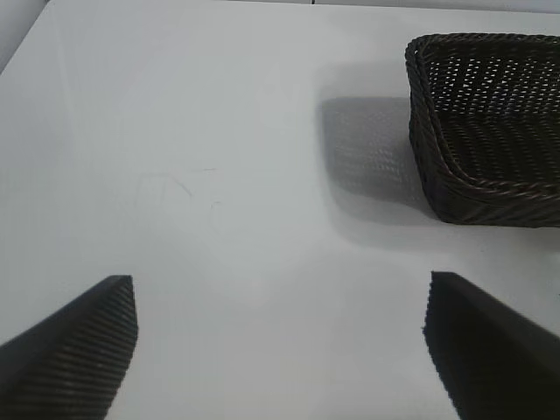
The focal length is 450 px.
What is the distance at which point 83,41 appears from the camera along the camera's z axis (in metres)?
0.504

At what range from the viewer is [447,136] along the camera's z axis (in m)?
0.460

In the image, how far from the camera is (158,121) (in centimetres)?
43.3

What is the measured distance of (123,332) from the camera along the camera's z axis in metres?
0.112

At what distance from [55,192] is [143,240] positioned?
89 millimetres

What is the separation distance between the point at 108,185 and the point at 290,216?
0.507 feet

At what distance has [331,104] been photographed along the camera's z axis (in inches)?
18.54

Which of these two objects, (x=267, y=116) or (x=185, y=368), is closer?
(x=185, y=368)

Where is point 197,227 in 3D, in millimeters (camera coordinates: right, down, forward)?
(-70, 23, 357)

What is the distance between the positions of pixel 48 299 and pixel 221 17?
38.7cm

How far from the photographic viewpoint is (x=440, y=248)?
0.362 m

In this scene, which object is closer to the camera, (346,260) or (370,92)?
(346,260)

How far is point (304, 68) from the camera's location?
0.505 metres

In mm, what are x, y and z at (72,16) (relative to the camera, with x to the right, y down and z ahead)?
(-249, -213, 532)

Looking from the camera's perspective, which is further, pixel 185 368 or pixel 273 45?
pixel 273 45

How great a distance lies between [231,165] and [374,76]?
207 mm

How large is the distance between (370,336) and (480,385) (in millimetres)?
219

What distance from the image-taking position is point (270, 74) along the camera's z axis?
1.618 ft

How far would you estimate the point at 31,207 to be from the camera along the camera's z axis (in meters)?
0.360

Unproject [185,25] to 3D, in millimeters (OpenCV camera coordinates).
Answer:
(-118, -204, 536)

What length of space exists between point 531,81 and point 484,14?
202 millimetres
